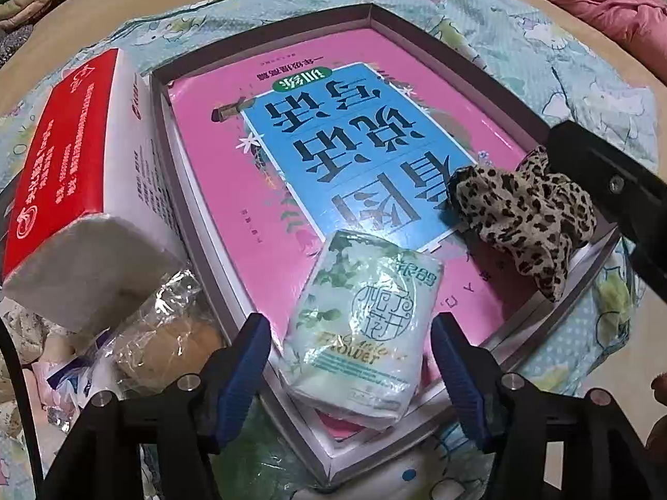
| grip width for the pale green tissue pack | 0.054 metres |
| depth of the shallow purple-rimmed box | 0.219 metres |
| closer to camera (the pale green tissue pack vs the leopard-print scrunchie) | the pale green tissue pack |
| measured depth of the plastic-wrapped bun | 0.112 metres |
